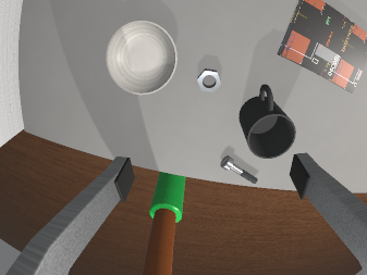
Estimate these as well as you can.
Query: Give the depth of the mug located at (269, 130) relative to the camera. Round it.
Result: approximately 41 centimetres
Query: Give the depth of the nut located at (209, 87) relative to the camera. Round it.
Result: approximately 37 centimetres
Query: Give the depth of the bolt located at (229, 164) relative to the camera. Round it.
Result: approximately 43 centimetres
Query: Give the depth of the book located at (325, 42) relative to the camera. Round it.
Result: approximately 29 centimetres
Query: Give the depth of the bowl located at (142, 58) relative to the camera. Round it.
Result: approximately 36 centimetres
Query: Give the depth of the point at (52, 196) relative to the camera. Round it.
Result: approximately 186 centimetres
